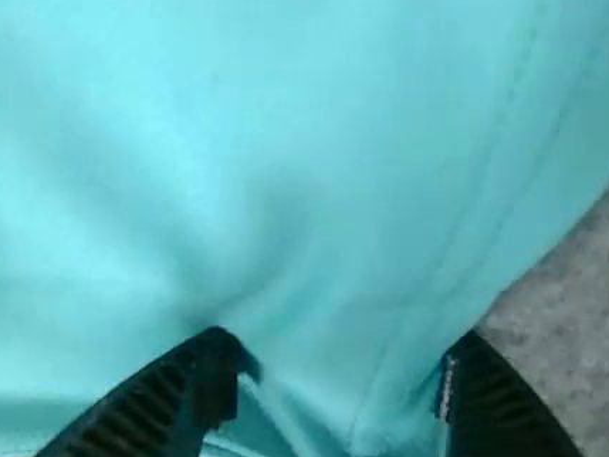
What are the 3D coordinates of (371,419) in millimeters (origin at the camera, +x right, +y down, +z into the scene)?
(13, 37, 123)

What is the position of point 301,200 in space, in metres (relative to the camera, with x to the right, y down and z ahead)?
(0.000, -0.005, 0.107)

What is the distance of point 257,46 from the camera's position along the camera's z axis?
96 millimetres

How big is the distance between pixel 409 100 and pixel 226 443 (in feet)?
0.244

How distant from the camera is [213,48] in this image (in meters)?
0.097

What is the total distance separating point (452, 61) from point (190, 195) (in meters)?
0.046

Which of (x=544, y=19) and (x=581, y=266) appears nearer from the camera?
(x=544, y=19)

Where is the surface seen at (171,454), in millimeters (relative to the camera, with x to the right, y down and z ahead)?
(-20, 33, 93)

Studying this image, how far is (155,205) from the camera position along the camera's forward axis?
110 mm

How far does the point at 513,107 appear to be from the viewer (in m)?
0.097

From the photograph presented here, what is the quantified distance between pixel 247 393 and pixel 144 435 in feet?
0.110

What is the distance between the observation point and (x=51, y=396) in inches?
5.14

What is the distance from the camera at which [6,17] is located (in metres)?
0.098

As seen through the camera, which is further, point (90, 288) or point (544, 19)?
point (90, 288)

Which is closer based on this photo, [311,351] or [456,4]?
[456,4]

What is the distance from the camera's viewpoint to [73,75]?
102 mm

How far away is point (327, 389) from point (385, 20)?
0.067 meters

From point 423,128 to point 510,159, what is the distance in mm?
14

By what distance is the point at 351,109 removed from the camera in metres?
0.099

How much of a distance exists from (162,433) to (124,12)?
6.3 cm

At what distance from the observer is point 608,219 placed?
0.107 meters
